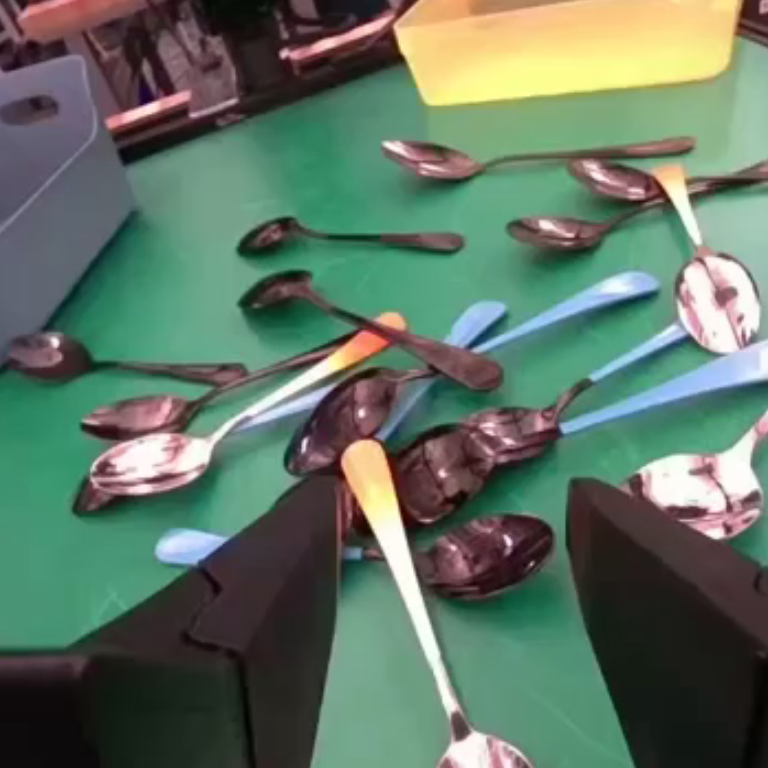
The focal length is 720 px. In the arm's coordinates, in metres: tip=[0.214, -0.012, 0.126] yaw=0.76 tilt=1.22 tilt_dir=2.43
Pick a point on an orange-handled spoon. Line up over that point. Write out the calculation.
Orange-handled spoon: pixel (417, 606)
Going straight down, the gripper lands: below the picture
Offset right in the picture ≈ -0.035 m
Offset up in the picture ≈ 0.066 m
Picture right, in the arm's axes = (cos(yaw), sin(yaw)) = (cos(0.76), sin(0.76)) = (0.725, 0.689)
Picture up, in the arm's axes = (-sin(yaw), cos(yaw)) = (-0.689, 0.725)
Move = offset right × picture right + offset up × picture up = -0.035 × (0.725, 0.689) + 0.066 × (-0.689, 0.725) = (-0.071, 0.024) m
New position = tip + move = (0.214, -0.012) + (-0.071, 0.024) = (0.143, 0.012) m
Distance to move = √((-0.071)² + 0.024²) = 0.075 m
Lined up before the move (within 0.02 m)? 0.075 ≥ 0.02, so no
